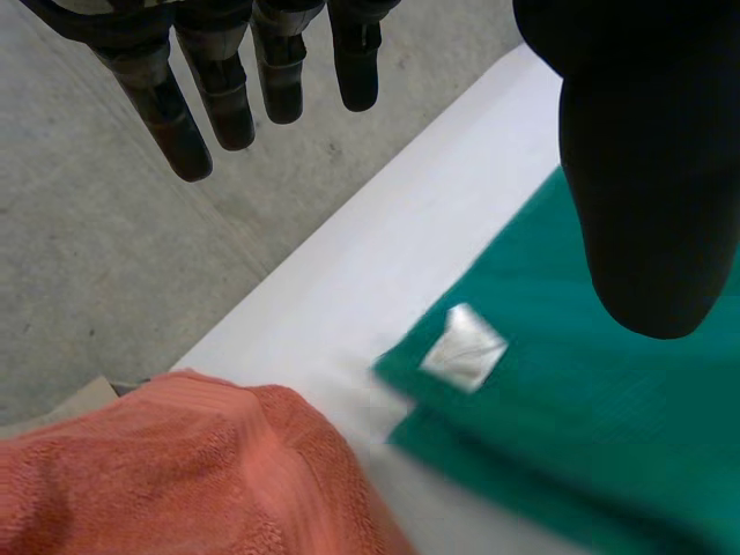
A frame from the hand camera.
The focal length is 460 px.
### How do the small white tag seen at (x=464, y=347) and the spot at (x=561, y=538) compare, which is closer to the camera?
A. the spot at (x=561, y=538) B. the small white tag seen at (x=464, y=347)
A

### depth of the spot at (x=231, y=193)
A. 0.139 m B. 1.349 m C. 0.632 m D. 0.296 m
C

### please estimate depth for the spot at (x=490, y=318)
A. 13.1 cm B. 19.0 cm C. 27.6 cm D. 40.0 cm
C

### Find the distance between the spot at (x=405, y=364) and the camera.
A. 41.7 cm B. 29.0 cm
B

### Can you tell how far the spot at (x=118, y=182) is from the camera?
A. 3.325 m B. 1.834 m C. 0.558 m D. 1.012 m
C

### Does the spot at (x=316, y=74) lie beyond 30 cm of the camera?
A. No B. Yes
B

